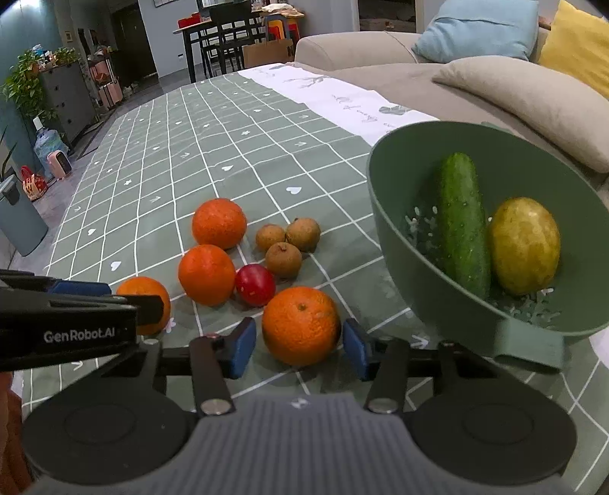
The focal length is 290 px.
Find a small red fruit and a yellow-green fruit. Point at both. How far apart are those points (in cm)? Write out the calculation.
Small red fruit: at (255, 285), depth ~ 18.3 cm
Yellow-green fruit: at (525, 243), depth ~ 13.8 cm
Offset across the image ~ 17.2 cm
Depth offset = 18.3 - 13.8 = 4.5 cm
Total distance = sqrt(offset across the image**2 + depth offset**2) = sqrt(17.2**2 + 4.5**2) = 17.8 cm
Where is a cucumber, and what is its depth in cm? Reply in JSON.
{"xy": [461, 225], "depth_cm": 16.1}
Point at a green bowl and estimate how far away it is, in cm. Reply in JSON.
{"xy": [392, 228], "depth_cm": 11.8}
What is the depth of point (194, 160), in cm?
35.7
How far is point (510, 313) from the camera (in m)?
0.158
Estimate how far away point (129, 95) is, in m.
3.346
